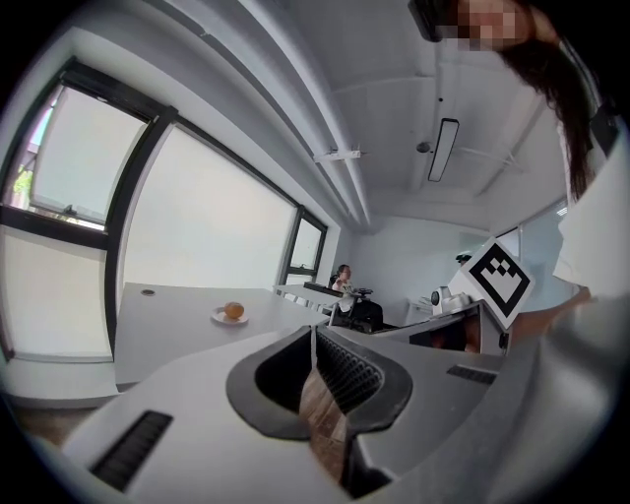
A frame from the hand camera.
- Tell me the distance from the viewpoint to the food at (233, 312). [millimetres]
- Close to 500 millimetres.
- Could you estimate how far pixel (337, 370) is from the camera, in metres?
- 0.070 metres, roughly.
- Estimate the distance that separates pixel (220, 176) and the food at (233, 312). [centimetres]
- Best guess: 110.0 centimetres.
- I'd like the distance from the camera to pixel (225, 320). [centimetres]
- Maybe 47.8 centimetres.
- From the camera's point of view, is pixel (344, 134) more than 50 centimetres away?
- yes
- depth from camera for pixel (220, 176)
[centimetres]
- It's about 102.4 centimetres away.
